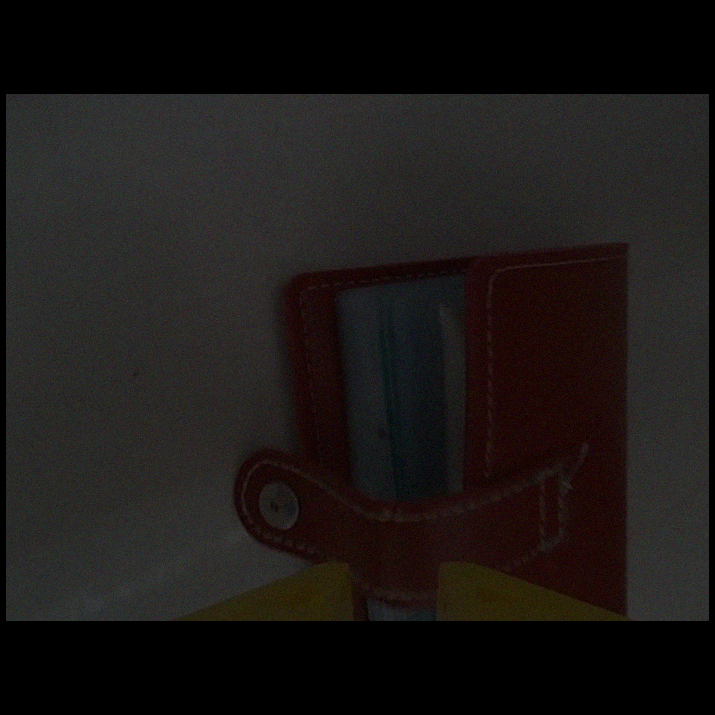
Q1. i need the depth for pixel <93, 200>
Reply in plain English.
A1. Somewhere near 11.5 cm.

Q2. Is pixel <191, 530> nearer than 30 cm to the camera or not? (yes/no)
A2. yes

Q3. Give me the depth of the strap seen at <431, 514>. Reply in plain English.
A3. Its depth is about 10.9 cm.

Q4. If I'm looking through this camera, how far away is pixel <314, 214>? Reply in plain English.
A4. Maybe 13.1 cm.

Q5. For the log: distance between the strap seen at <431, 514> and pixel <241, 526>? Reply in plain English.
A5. That's roughly 4.7 cm.

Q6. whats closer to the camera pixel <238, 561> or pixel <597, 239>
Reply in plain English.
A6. Pixel <238, 561>, by the look of it.

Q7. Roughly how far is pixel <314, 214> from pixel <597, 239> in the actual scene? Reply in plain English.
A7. I'd say 7.9 cm.

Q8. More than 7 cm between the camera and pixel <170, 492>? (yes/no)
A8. yes

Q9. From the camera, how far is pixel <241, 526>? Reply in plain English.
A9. It's roughly 13.5 cm from the lens.

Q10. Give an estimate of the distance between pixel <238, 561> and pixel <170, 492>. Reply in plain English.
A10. Close to 2.2 cm.

